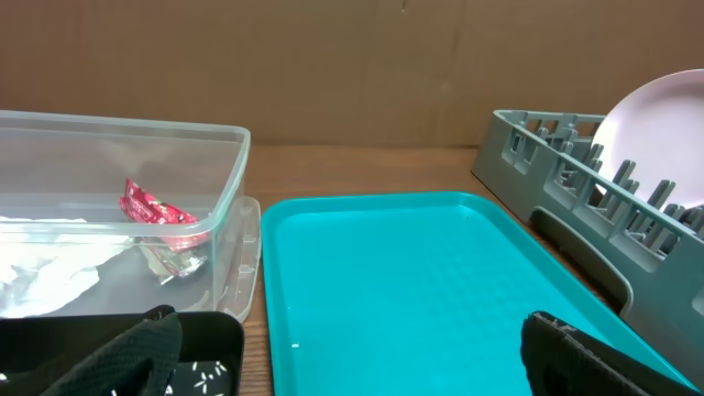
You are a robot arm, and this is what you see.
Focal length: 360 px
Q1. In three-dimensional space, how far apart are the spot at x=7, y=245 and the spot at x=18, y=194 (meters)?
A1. 0.207 m

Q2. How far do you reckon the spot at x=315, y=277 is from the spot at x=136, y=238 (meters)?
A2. 0.159 m

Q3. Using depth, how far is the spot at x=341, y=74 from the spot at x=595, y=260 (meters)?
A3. 0.427 m

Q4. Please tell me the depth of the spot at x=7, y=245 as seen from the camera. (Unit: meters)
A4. 0.219 m

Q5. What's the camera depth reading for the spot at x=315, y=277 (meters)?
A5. 0.339 m

